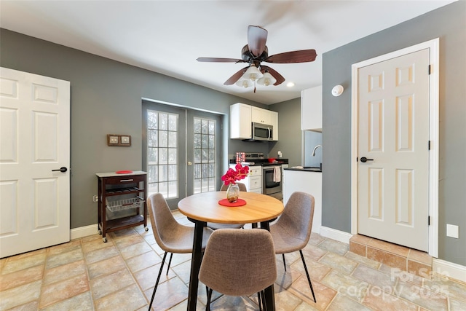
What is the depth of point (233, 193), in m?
1.59
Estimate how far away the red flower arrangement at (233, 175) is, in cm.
157.3
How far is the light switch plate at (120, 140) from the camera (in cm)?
284.6
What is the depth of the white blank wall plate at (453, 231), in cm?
173.5
